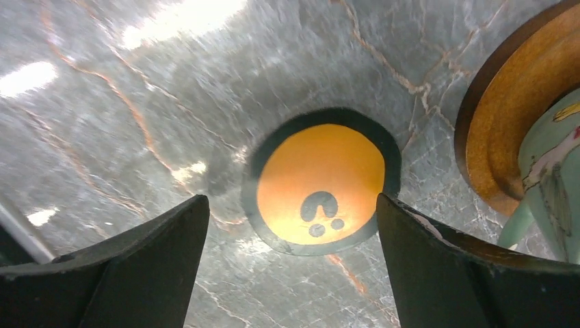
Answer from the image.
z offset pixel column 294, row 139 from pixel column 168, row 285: 4 centimetres
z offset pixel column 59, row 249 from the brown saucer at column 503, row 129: 4 centimetres
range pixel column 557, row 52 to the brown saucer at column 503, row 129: 3 centimetres
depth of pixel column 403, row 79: 13 centimetres
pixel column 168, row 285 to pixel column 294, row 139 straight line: 8 centimetres
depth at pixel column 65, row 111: 13 centimetres
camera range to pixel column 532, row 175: 12 centimetres
